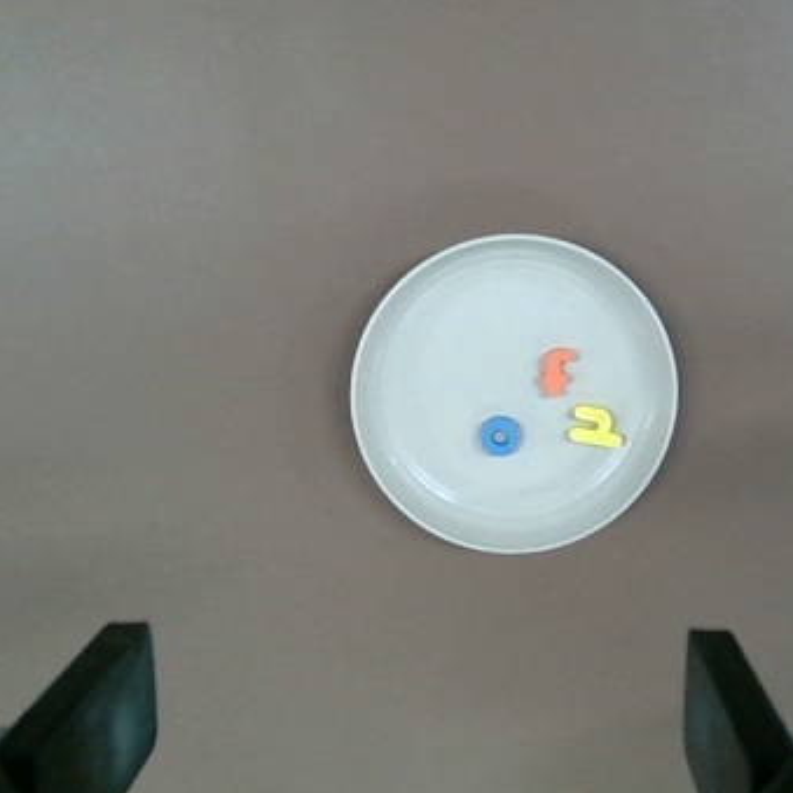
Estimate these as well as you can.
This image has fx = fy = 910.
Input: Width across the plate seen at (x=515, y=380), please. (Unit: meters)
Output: 0.198 m
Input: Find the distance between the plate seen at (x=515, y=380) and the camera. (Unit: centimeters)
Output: 56.8 cm
